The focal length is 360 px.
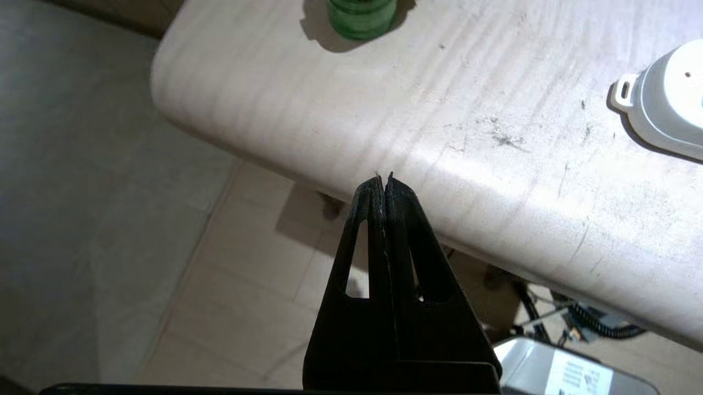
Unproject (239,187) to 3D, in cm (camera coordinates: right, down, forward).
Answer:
(-33.2, -4.2, 104.5)

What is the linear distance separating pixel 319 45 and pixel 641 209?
21.7 cm

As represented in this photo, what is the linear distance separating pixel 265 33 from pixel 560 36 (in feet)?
0.632

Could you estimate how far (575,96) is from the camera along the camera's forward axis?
0.216 metres

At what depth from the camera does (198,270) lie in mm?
1012

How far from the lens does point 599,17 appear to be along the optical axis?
226 mm

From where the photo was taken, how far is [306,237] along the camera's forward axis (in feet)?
3.272

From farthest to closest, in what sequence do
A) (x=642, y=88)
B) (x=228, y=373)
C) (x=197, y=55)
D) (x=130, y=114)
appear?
(x=130, y=114), (x=228, y=373), (x=197, y=55), (x=642, y=88)

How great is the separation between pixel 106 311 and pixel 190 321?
0.851 ft

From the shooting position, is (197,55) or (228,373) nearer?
(197,55)

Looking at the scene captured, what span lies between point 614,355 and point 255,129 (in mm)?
1028

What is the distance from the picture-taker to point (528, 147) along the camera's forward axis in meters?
0.212

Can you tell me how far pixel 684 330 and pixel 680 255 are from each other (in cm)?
4.5

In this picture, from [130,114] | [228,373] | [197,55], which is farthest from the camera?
[130,114]

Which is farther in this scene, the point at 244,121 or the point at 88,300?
the point at 88,300

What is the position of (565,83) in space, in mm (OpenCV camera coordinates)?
(130, -73, 218)

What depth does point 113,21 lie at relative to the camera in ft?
3.747

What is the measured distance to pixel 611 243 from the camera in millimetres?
199

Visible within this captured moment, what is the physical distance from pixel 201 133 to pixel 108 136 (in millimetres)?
1106

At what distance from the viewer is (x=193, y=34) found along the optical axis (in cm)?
24.9

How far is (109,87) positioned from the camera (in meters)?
1.159

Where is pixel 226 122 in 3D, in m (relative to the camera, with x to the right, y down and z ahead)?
(-0.086, -0.054, 0.241)
